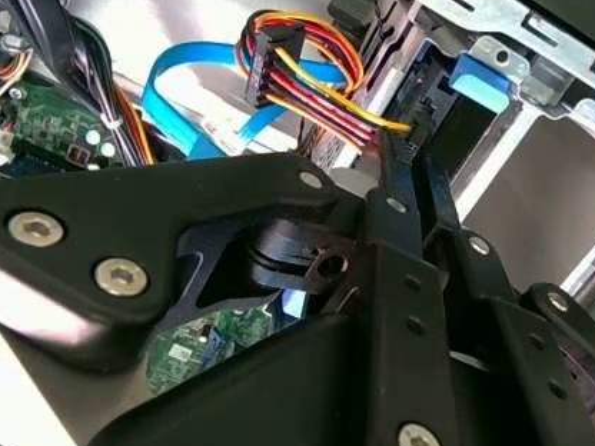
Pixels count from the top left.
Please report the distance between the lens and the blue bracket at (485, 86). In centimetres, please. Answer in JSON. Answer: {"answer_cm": 15.1}
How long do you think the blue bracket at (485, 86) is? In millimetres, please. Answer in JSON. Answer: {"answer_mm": 17}
